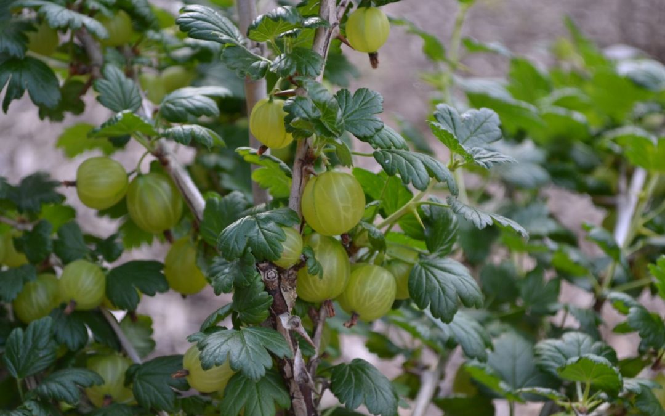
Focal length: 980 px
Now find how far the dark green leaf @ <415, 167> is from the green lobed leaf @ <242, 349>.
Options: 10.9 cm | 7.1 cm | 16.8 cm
7.1 cm

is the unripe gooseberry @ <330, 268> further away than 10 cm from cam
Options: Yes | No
Yes

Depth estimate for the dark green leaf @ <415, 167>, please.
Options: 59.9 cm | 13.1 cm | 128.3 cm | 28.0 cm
28.0 cm

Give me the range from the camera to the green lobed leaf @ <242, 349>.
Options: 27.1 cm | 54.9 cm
27.1 cm

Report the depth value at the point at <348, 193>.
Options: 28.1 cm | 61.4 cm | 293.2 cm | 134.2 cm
28.1 cm

